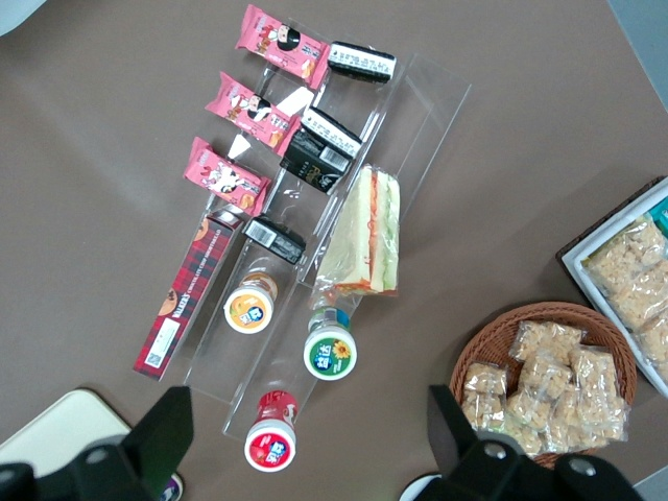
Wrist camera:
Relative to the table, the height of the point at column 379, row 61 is fourteen centimetres.
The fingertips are forty-seven centimetres off the table.
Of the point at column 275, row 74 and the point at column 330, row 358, the point at column 275, row 74 is lower.
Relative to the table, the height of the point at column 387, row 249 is twenty-three centimetres.
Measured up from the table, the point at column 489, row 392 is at six centimetres.
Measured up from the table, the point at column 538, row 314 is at four centimetres.
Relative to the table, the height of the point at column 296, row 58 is seven centimetres.
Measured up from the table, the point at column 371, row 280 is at twenty-five centimetres.
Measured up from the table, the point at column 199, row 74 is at zero centimetres.
